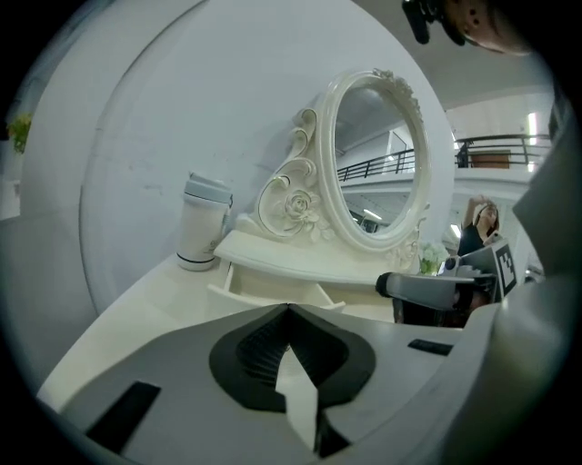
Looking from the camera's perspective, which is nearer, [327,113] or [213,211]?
[213,211]

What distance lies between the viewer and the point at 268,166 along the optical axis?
33.1cm

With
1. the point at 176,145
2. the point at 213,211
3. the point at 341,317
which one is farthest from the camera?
the point at 176,145

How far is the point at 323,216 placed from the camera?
0.342 m

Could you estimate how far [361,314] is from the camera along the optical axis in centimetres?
28.7

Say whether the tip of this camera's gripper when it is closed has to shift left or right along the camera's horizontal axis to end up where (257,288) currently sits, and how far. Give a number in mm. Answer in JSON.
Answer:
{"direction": "left", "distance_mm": 60}

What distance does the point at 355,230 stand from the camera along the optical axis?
13.96 inches

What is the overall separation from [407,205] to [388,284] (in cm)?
54.5

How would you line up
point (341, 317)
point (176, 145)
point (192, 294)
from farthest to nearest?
point (176, 145), point (192, 294), point (341, 317)

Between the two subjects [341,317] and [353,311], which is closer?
[341,317]

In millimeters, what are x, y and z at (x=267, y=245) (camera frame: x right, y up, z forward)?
(-48, -28, 277)

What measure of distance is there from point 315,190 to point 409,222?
1.405 feet

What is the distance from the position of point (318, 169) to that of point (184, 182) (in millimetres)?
333

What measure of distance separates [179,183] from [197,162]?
0.229 ft

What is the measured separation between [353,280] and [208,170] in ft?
1.351

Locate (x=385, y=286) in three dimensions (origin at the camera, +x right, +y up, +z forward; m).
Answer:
(0.096, -0.056, 0.119)

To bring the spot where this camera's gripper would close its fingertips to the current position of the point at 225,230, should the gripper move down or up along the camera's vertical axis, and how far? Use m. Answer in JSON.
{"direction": "up", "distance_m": 0.057}

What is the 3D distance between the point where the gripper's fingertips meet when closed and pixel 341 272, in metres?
0.172

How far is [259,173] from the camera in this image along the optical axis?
0.329 meters

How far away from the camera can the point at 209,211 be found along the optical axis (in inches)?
8.75

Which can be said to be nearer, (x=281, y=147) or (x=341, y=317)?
(x=341, y=317)

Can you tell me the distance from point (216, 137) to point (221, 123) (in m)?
0.040

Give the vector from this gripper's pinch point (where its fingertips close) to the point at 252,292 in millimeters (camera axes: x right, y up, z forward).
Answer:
(-69, -43, 90)

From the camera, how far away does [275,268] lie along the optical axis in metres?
0.185

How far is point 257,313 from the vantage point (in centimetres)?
9.0

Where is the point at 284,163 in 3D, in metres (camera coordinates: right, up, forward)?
(-0.016, 0.152, 0.286)

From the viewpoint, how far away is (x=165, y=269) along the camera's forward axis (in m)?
0.201
